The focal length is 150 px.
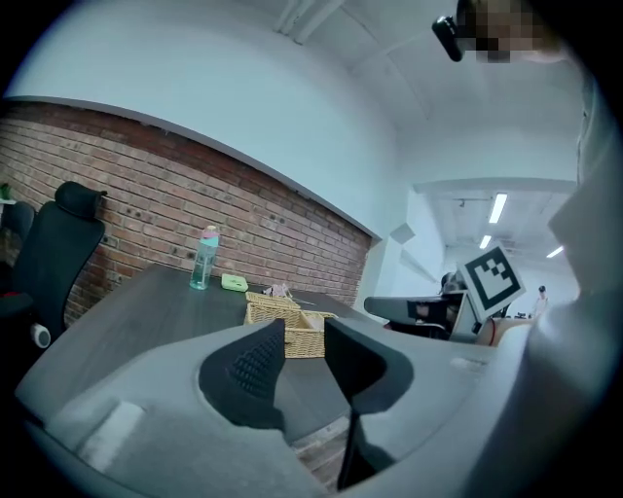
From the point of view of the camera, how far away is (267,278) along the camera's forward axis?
936 millimetres

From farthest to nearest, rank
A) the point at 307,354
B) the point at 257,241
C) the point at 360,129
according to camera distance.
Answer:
the point at 360,129 > the point at 257,241 > the point at 307,354

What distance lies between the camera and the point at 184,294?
433mm

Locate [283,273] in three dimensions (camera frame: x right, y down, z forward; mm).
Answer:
(-187, 186, 1004)

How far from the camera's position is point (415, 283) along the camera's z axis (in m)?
2.586

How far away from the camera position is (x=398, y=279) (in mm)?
2031

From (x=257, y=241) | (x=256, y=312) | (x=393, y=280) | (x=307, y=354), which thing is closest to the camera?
(x=307, y=354)

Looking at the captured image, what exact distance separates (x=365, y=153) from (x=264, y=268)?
1.354m

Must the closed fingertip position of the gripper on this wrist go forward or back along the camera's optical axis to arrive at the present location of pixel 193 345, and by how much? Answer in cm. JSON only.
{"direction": "back", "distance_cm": 5.6}

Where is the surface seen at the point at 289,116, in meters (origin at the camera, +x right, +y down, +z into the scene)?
(-0.134, -0.839, 0.750)

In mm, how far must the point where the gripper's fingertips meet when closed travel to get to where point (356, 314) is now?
916

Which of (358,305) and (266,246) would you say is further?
(358,305)

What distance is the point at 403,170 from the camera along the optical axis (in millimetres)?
1550

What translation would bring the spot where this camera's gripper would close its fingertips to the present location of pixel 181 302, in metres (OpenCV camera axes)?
(-0.434, 0.128, 0.267)

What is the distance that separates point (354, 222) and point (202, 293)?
3.834ft

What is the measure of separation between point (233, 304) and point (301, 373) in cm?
37.6

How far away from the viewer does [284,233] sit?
0.979 meters

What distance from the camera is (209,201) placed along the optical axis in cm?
69.3

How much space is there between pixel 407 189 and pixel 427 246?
203.1cm

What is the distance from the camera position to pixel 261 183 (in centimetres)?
84.6

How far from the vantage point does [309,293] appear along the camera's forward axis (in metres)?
1.092

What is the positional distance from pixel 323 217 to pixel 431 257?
340.3cm

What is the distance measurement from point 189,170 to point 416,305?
101.8cm

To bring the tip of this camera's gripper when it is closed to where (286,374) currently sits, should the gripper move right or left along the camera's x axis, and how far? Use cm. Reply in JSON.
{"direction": "left", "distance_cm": 6.2}

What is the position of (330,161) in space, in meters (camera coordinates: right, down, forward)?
(0.144, -0.621, 0.974)

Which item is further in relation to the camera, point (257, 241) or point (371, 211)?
point (371, 211)

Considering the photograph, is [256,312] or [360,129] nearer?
[256,312]
